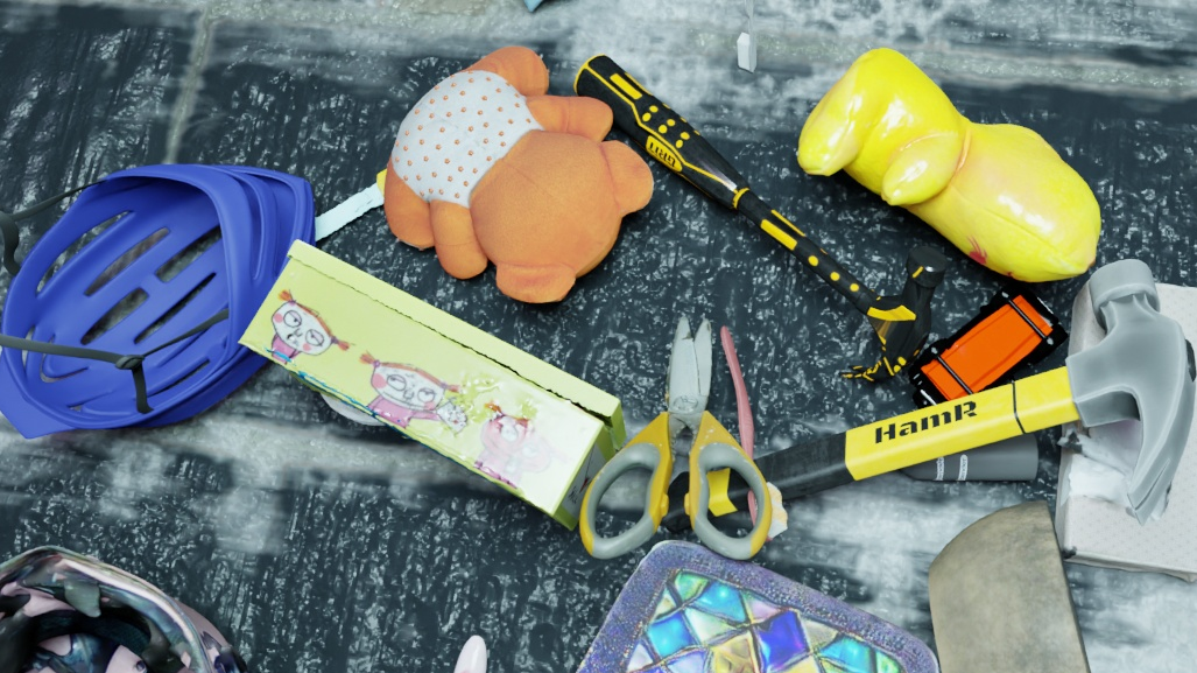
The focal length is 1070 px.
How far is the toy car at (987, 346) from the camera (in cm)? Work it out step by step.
Opposite edges: (918, 406), (1046, 306)
Actual size parallel to the image plane ~ 10.4 cm
Size in the image = sqrt((1046 - 918)**2 + (406 - 306)**2) = 162 px
Distance = focal length * actual size / size in the image = 1070 * 10.4 / 162 = 68.7 cm
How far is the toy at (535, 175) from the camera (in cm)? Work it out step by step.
Opposite edges: (413, 107), (608, 253)
Actual size parallel to the image plane ~ 16.6 cm
Size in the image = sqrt((608 - 413)**2 + (253 - 107)**2) = 244 px
Distance = focal length * actual size / size in the image = 1070 * 16.6 / 244 = 72.8 cm
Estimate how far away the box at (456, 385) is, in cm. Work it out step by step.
Opposite edges: (271, 290), (600, 468)
Actual size parallel to the image plane ~ 23.6 cm
Size in the image = sqrt((600 - 271)**2 + (468 - 290)**2) = 374 px
Distance = focal length * actual size / size in the image = 1070 * 23.6 / 374 = 67.5 cm
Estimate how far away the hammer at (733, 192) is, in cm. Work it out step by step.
Opposite edges: (601, 55), (902, 368)
Actual size parallel to the image plane ~ 29.0 cm
Size in the image = sqrt((902 - 601)**2 + (368 - 55)**2) = 434 px
Distance = focal length * actual size / size in the image = 1070 * 29.0 / 434 = 71.5 cm
